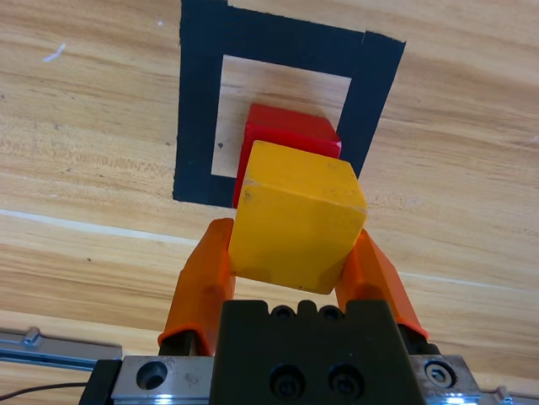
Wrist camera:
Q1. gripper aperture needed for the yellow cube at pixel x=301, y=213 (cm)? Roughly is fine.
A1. Roughly 4 centimeters.

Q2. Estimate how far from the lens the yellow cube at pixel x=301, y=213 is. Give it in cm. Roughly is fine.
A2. About 11 centimeters.

